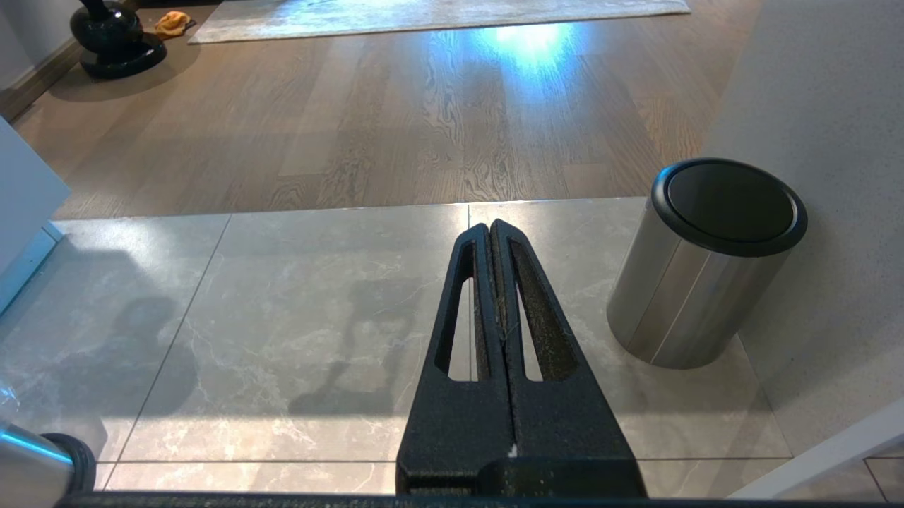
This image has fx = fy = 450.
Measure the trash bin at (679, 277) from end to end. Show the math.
True span ≈ 33.7 cm
Edge pixels: (629, 351), (756, 168)
Span in pixels = √((756 − 629)² + (351 − 168)²) = 223 px
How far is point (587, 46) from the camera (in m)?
1.445
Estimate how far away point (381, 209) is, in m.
1.021
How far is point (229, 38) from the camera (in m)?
1.632
